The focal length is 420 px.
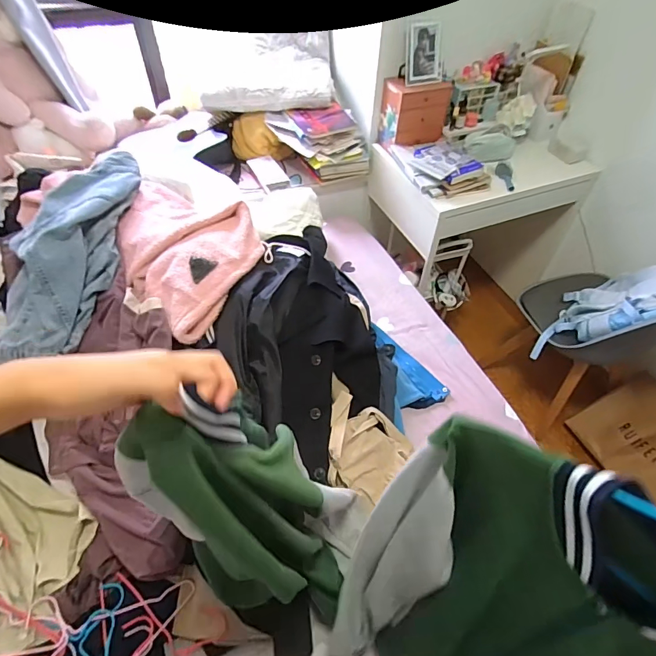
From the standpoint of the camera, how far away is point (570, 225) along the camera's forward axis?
176.2 cm

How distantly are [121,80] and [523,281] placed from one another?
2.082 m

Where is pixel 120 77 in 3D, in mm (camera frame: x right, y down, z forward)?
(-876, -1058, 1770)

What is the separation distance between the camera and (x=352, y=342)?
1084 millimetres

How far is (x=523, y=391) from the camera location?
1.701 meters

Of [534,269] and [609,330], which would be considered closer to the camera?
[609,330]

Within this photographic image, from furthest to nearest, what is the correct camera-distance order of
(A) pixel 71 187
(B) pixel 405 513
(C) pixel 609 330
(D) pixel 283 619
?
1. (C) pixel 609 330
2. (A) pixel 71 187
3. (D) pixel 283 619
4. (B) pixel 405 513

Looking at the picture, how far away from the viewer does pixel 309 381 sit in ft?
3.356

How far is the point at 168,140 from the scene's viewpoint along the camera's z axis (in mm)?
1618

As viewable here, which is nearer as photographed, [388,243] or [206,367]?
[206,367]

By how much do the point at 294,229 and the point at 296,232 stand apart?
13 millimetres

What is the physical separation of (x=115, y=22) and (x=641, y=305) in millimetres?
2147

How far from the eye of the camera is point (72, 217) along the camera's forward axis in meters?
1.004

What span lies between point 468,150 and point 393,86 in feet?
1.130

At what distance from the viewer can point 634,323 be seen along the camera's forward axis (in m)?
1.235

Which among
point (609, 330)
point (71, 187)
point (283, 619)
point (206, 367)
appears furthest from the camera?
point (609, 330)

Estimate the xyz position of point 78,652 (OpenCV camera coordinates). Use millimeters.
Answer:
(-473, 613, 793)

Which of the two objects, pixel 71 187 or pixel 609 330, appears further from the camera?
pixel 609 330

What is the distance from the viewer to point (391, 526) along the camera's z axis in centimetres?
55.0

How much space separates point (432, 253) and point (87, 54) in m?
1.570

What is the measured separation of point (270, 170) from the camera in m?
1.667

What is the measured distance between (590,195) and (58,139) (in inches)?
82.02

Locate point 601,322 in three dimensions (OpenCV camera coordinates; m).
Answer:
(0.871, -0.018, 1.337)
